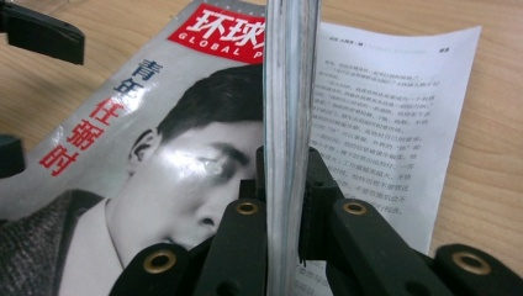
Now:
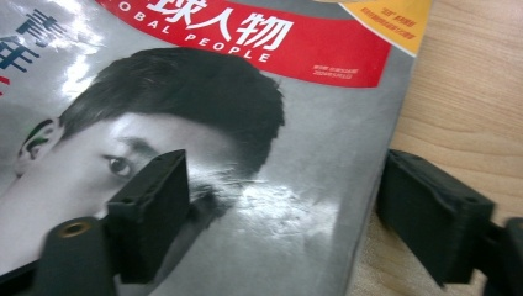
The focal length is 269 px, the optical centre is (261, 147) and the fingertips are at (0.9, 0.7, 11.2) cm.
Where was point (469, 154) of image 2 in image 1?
[494, 174]
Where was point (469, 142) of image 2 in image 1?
[494, 163]
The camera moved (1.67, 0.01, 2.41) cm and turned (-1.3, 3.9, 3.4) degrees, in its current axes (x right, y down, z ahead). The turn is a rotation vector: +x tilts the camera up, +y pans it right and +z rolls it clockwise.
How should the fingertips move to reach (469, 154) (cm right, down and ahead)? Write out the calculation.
Same point in image 1: (494, 174)
Lens distortion: small
Corrected for the turn = (494, 174) rotated by (1.3, -3.9, -3.4) degrees = (464, 154)
Shift in x = 464 - 469 = -5 px, too small to triangulate
Depth by eye ≈ 10.9 cm
Right of the camera = (x - centre x) · depth / focal length = (469 - 261) · 10.9 / 269 = 8.4 cm
Down from the camera = (y - centre y) · depth / focal length = (154 - 147) · 10.9 / 269 = 0.3 cm
Offset = (right, down, depth) - fingertips = (8.4, 0.3, 10.9) - (0.9, 0.7, 11.2) = (7.5, -0.4, -0.3) cm
Between the fingers? no
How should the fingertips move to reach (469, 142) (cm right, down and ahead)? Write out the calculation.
Same point in image 1: (494, 163)
Lens distortion: small
Corrected for the turn = (494, 163) rotated by (1.3, -3.9, -3.4) degrees = (464, 144)
Shift in x = 464 - 469 = -5 px, too small to triangulate
Depth by eye ≈ 11.2 cm
Right of the camera = (x - centre x) · depth / focal length = (469 - 261) · 11.2 / 269 = 8.7 cm
Down from the camera = (y - centre y) · depth / focal length = (142 - 147) · 11.2 / 269 = -0.2 cm
Offset = (right, down, depth) - fingertips = (8.7, -0.2, 11.2) - (0.9, 0.7, 11.2) = (7.8, -0.9, 0.0) cm
Between the fingers? no
